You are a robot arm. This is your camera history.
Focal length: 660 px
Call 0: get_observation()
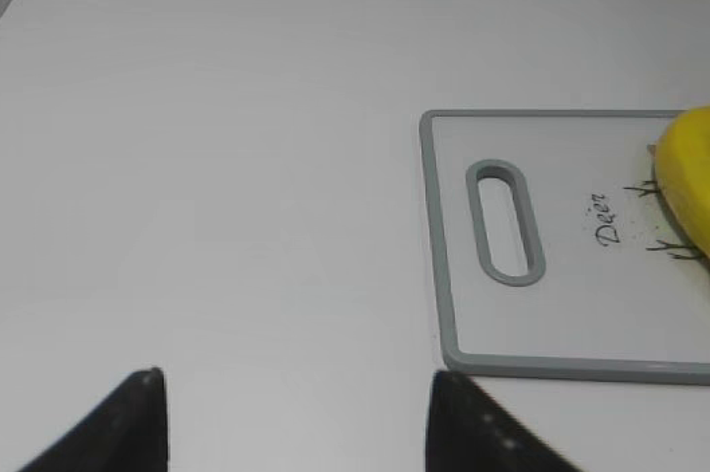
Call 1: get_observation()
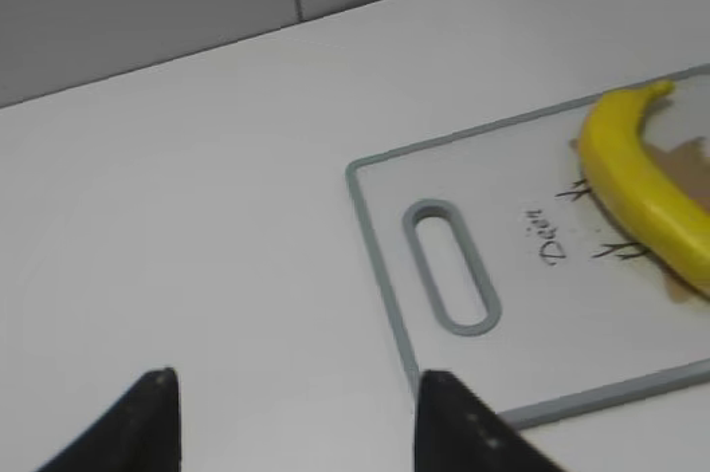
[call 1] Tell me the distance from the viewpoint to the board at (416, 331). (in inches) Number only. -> 16.1
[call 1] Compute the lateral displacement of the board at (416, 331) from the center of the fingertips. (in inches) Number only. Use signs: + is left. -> -3.1
